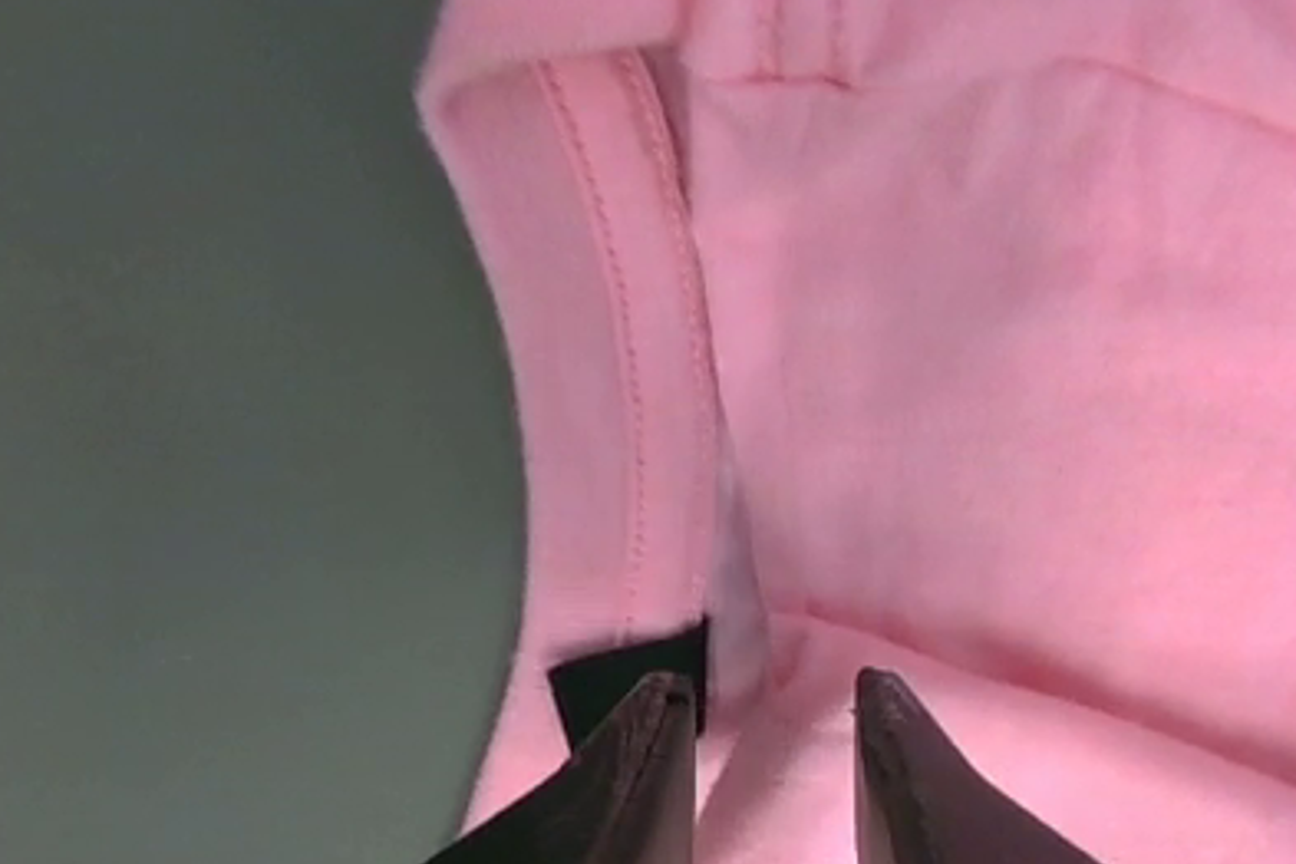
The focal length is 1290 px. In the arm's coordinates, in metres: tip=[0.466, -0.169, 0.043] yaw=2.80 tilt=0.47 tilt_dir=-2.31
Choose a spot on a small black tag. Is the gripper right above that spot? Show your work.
Small black tag: at (588, 684)
Spot straight below the gripper: (741, 616)
Gap right in the picture: about -0.020 m
Gap up in the picture: about -0.006 m
Picture right, in the arm's axes = (cos(yaw), sin(yaw)) = (cos(2.80), sin(2.80)) = (-0.942, 0.335)
Picture up, in the arm's axes = (-sin(yaw), cos(yaw)) = (-0.335, -0.942)
Move = gap right * picture right + gap up * picture up = -0.020 * (-0.942, 0.335) + (-0.006) * (-0.335, -0.942) = (0.021, -0.001) m
Goal = tip + move = (0.466, -0.169) + (0.021, -0.001) = (0.487, -0.170) m
Length of the move = sqrt(0.021^2 + (-0.001)^2) = 0.021 m
Lined up (within 0.02 m)? 0.021 >= 0.02, so no
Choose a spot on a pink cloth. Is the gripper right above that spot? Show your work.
Pink cloth: at (1136, 239)
Spot straight below the gripper: (741, 616)
Gap right in the picture: about 0.046 m
Gap up in the picture: about 0.048 m
Picture right, in the arm's axes = (cos(yaw), sin(yaw)) = (cos(2.80), sin(2.80)) = (-0.942, 0.335)
Picture up, in the arm's axes = (-sin(yaw), cos(yaw)) = (-0.335, -0.942)
Move = gap right * picture right + gap up * picture up = 0.046 * (-0.942, 0.335) + 0.048 * (-0.335, -0.942) = (-0.059, -0.030) m
Goal = tip + move = (0.466, -0.169) + (-0.059, -0.030) = (0.407, -0.199) m
Length of the move = sqrt((-0.059)^2 + (-0.030)^2) = 0.066 m
Lined up (within 0.02 m)? 0.066 >= 0.02, so no
